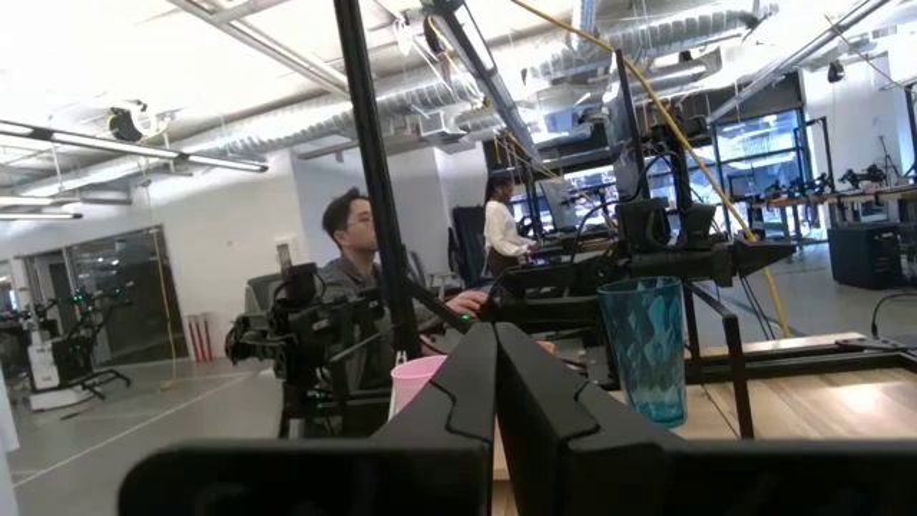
Question: How much reach is still needed along the approach axis to get level with the teal tumbler located at <641, 301>?
Answer: 0.348 meters.

Question: hmm, the teal tumbler located at <641, 301>... left of my hand or right?
Answer: Right.

